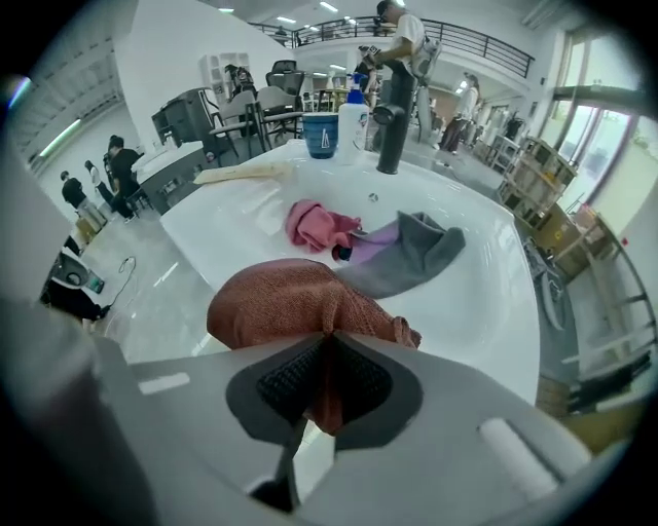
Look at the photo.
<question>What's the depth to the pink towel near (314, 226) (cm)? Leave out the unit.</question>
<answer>26.5</answer>
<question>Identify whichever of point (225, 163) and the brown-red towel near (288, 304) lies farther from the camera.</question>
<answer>point (225, 163)</answer>
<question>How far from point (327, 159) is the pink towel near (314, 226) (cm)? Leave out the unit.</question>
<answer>17.5</answer>
